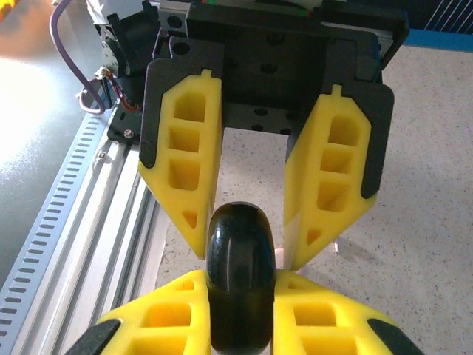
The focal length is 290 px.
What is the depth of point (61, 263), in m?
0.345
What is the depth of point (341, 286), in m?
0.351
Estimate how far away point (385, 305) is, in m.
0.343
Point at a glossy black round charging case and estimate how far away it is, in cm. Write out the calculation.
Position in the image: (240, 310)
Endpoints: (207, 278), (275, 278)
Size in the image = 275 - 207 = 68 px
Actual size ≈ 1.8 cm
Distance = focal length · actual size / size in the image = 290 · 1.8 / 68 = 7.7 cm
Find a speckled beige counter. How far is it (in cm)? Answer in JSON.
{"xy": [421, 214], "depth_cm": 40.8}
